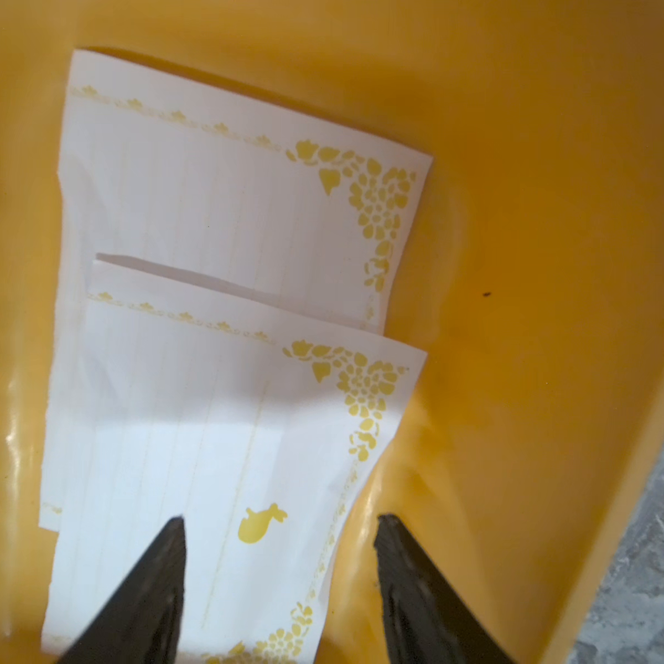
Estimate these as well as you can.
How much should the claw move across and up or down to aim at the stationery paper located at (243, 404), in mm? Reply in plain English.
Shift it 15 millimetres left and 14 millimetres up.
If we only count the gripper's forward direction, how far is the stationery paper located at (243, 404) from the fingertips, in mm? Reply in plain English.
34 millimetres in the pointing direction.
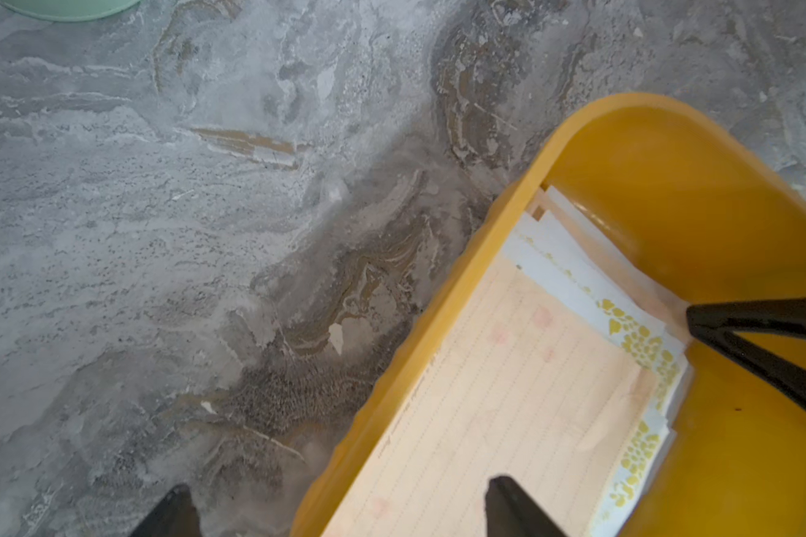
How much should the claw move across and up or down to aim at the yellow tub located at (747, 534), in mm? Reply in plain English.
Shift it 163 millimetres right and 77 millimetres down.
If we only count the gripper's forward direction, how far is the yellow tub located at (747, 534) from the fingertips, in mm? Reply in plain English.
39 millimetres in the pointing direction.
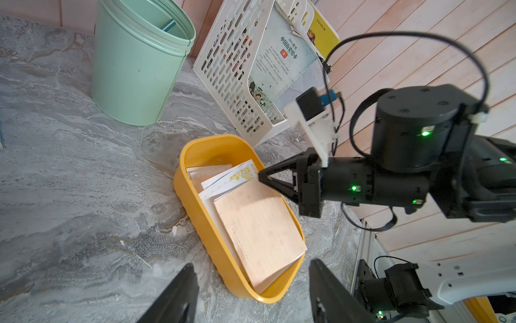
How much should the claw move across and up or down to aim at the mint green cup located at (140, 54), in mm? Reply in plain English.
Shift it 134 millimetres left and 101 millimetres up.
If we only count the gripper's forward direction, how far is the mint green cup located at (140, 54) from the fingertips, in mm? Reply in plain English.
186 millimetres in the pointing direction.
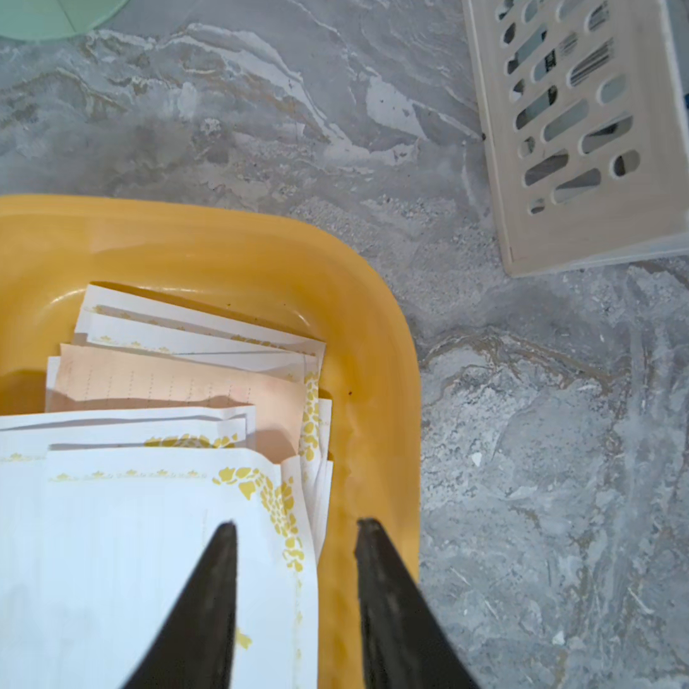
How much should the claw move across and up or down to aim at the white perforated plastic file organizer located at (623, 177), in mm? Reply in plain English.
Shift it 108 millimetres right and 60 millimetres up.
If we only count the gripper's forward direction, how far is the white perforated plastic file organizer located at (623, 177) from the fingertips, in mm? Reply in plain English.
84 millimetres in the pointing direction.
